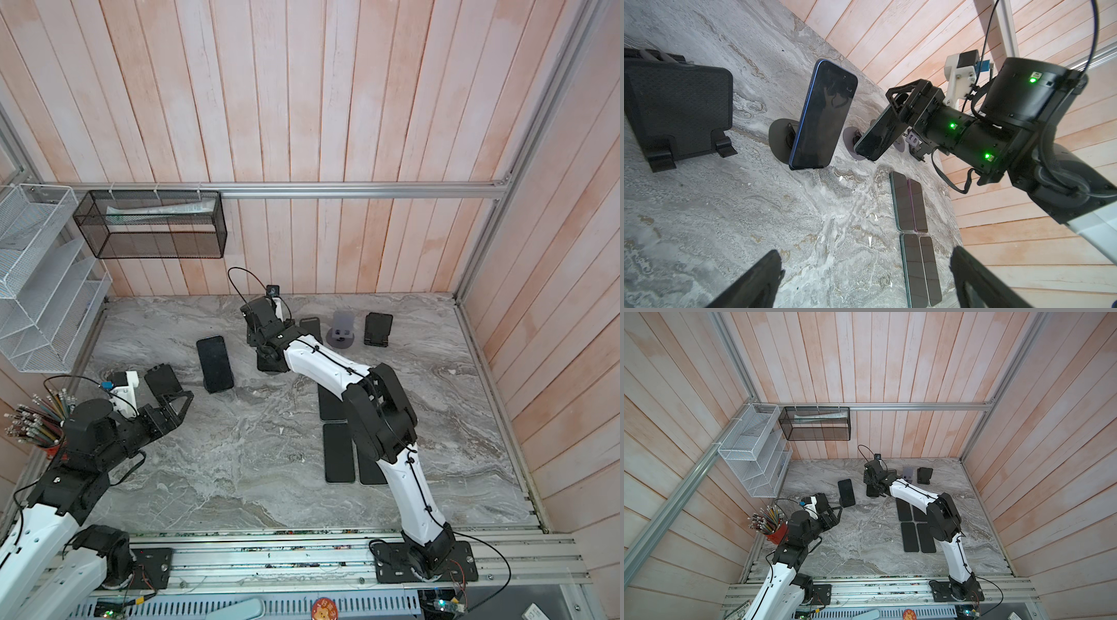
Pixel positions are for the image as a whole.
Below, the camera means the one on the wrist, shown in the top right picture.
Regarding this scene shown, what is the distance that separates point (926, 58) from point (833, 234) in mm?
562

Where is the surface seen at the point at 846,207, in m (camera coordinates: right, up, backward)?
(-0.038, -0.089, -0.326)

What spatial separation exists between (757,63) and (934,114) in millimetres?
303

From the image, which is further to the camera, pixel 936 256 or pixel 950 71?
pixel 936 256

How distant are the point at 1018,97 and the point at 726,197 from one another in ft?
1.08

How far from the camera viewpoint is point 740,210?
0.692 feet

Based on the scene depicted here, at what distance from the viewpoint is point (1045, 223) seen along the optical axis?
58.2 centimetres

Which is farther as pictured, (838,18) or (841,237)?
(838,18)

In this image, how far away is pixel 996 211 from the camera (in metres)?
0.68

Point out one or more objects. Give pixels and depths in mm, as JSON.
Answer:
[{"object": "upright screen", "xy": [824, 112], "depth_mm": 237}]

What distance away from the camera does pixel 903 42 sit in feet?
1.69

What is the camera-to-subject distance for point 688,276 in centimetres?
16.5

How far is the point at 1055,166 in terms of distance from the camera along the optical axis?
0.17 meters

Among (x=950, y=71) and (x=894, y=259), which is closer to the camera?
(x=950, y=71)

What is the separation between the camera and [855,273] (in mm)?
293

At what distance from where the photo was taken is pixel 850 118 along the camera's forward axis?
42.3 cm

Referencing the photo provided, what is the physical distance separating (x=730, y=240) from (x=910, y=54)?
1.988ft

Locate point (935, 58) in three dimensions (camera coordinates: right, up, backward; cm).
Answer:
(22.9, 30.3, -56.6)
